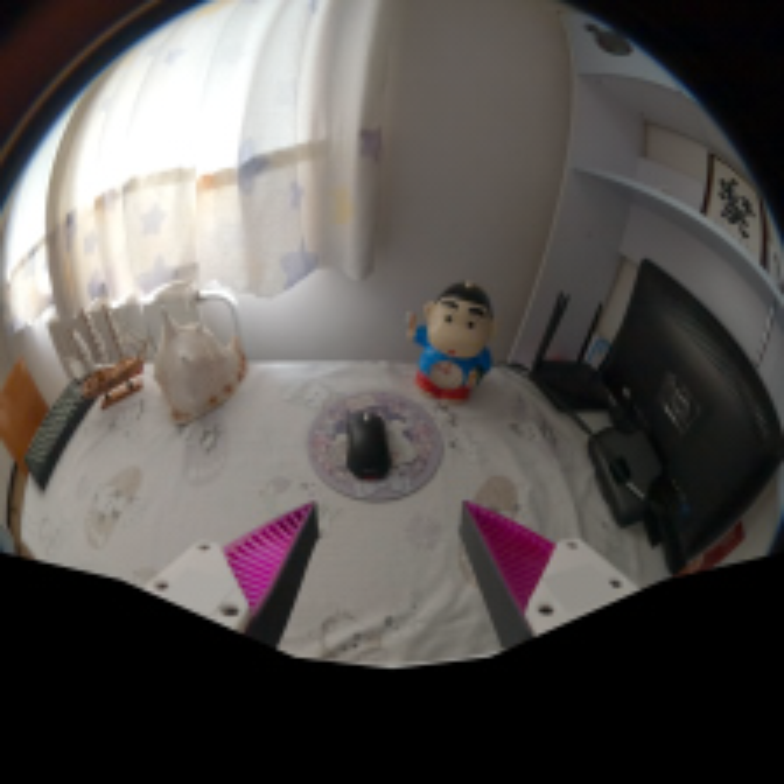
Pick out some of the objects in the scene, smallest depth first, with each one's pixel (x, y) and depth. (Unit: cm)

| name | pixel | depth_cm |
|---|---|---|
| black computer mouse | [369, 456] | 45.7 |
| cartoon boy figurine | [456, 334] | 47.9 |
| round mouse pad | [418, 449] | 50.7 |

